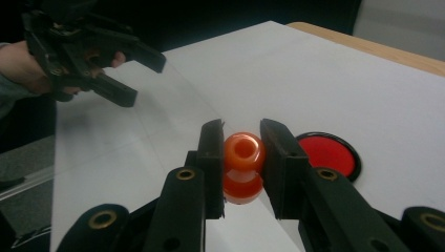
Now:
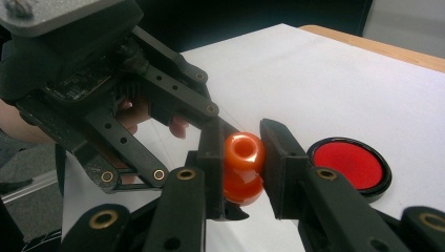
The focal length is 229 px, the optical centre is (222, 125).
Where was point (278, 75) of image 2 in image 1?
[264, 72]
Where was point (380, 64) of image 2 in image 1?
[361, 61]
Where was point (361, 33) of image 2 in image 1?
[351, 30]
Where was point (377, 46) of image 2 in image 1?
[361, 44]
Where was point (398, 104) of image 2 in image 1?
[375, 100]
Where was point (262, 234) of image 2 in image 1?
[242, 222]
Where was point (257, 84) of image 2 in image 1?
[243, 81]
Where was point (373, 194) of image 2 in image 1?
hidden
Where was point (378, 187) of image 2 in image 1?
[349, 177]
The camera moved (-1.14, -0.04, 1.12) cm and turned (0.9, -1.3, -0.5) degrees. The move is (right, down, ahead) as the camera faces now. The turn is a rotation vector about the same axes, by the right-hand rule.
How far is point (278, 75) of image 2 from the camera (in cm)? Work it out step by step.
Match in image 1: (264, 72)
Lens distortion: small
Corrected for the turn = (264, 72) rotated by (-0.9, 1.3, 0.5) degrees = (270, 76)
Parallax in x = 270 - 278 = -8 px, too small to triangulate
Depth: about 36.7 cm
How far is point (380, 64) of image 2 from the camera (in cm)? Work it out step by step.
Match in image 1: (361, 61)
Lens distortion: small
Corrected for the turn = (361, 61) rotated by (-0.9, 1.3, 0.5) degrees = (368, 65)
Parallax in x = 368 - 380 = -12 px
Pixels from centre = 368 - 222 = 146 px
Depth = (focal length * move right - pixels from centre * move ahead) / parallax = (229 * (-1.14) - 146 * 1.12) / (-12) = (-261.06 - 163.52) / (-12) = -424.58 / (-12) = 35.4 cm
